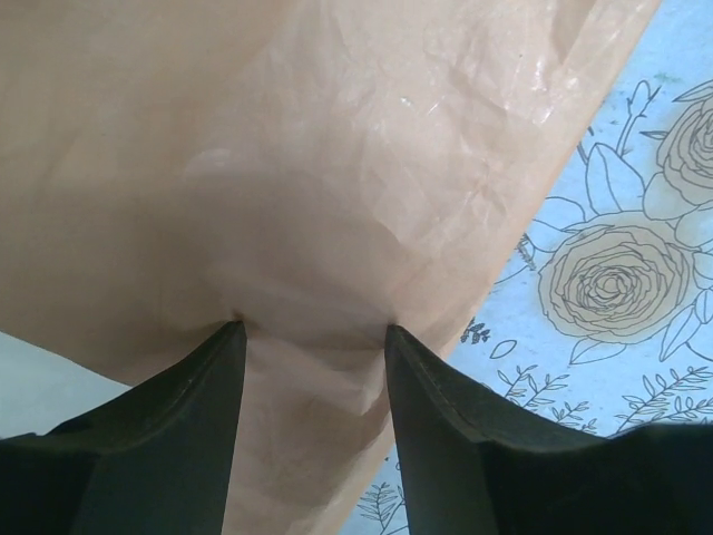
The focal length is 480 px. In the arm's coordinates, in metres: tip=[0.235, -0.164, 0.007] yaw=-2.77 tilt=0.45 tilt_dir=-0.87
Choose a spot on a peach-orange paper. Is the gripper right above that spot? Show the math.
Peach-orange paper: at (149, 169)
Where the gripper would land: (317, 332)
Gap right in the image ≈ -0.047 m
Gap up in the image ≈ 0.050 m
Image right, in the arm's axes = (cos(yaw), sin(yaw)) = (cos(-2.77), sin(-2.77)) = (-0.932, -0.363)
Image up, in the arm's axes = (-sin(yaw), cos(yaw)) = (0.363, -0.932)
Move = gap right × image right + gap up × image up = -0.047 × (-0.932, -0.363) + 0.050 × (0.363, -0.932) = (0.062, -0.030) m
Goal = tip + move = (0.235, -0.164) + (0.062, -0.030) = (0.297, -0.194) m
Length of the move = √(0.062² + (-0.030)²) = 0.069 m
Lined up (within 0.02 m)? 0.069 ≥ 0.02, so no
